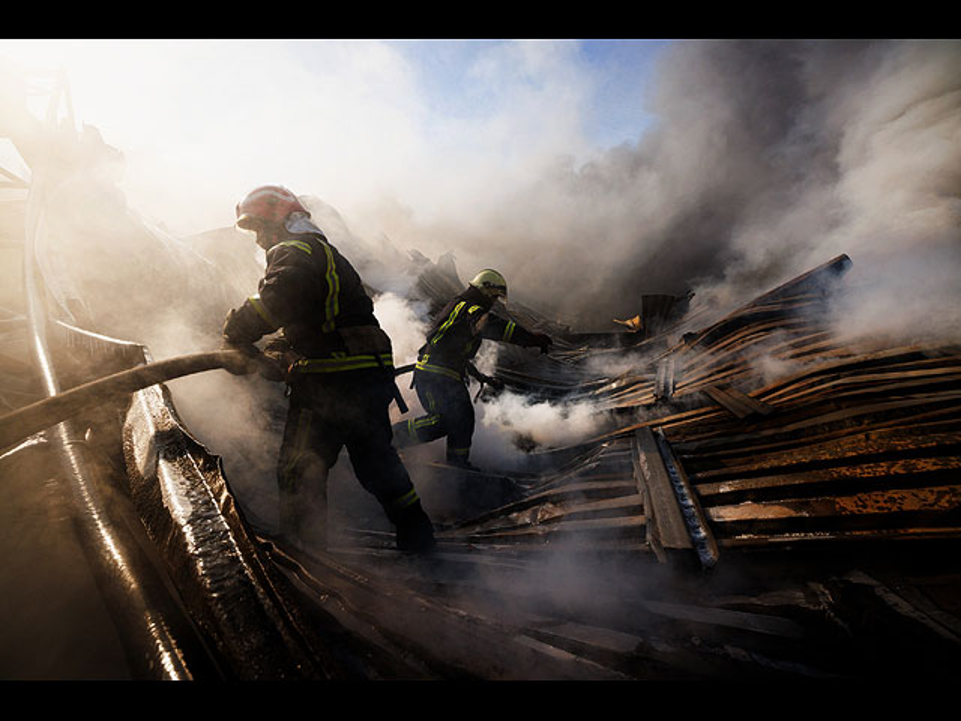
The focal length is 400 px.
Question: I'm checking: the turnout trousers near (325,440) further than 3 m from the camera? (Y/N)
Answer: N

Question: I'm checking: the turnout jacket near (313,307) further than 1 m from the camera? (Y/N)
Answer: Y

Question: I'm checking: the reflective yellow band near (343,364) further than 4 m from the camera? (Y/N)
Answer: N

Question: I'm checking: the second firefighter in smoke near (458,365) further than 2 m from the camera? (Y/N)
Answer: Y

